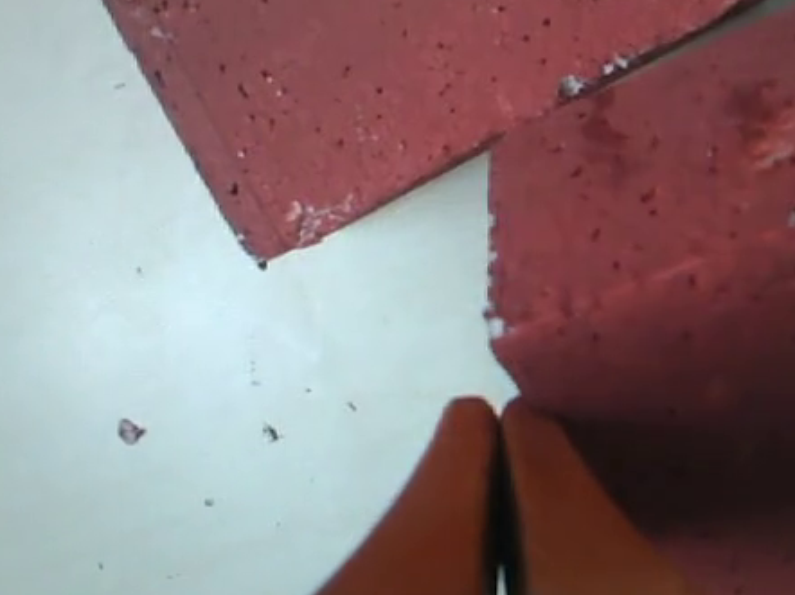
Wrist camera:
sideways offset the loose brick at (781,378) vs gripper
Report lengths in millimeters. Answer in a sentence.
The off-center distance of the loose brick at (781,378) from the gripper centerline is 32 millimeters to the right.
